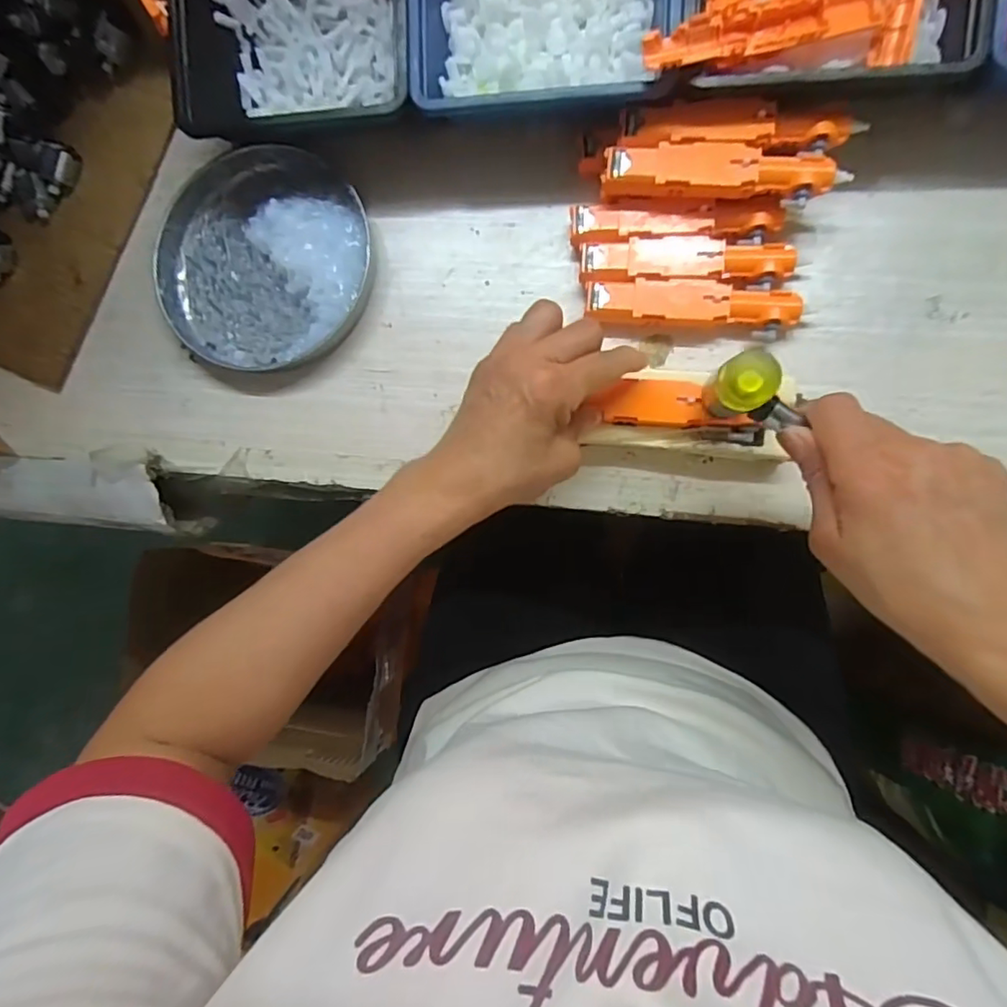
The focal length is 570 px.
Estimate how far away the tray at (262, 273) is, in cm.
37.2
